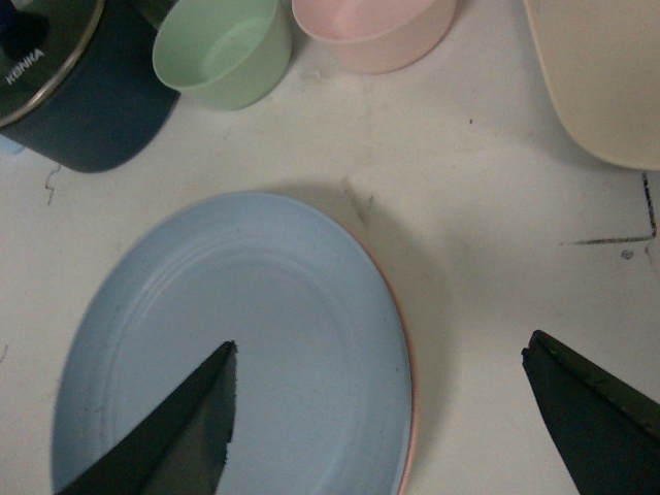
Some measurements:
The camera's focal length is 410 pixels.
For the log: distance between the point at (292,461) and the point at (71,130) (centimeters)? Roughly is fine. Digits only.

31

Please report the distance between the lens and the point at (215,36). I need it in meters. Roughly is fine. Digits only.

0.36

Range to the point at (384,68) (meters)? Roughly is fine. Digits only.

0.29

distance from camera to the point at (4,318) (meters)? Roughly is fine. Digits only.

0.38

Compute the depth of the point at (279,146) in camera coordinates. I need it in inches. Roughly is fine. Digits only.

12

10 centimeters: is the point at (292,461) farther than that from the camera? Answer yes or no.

Yes

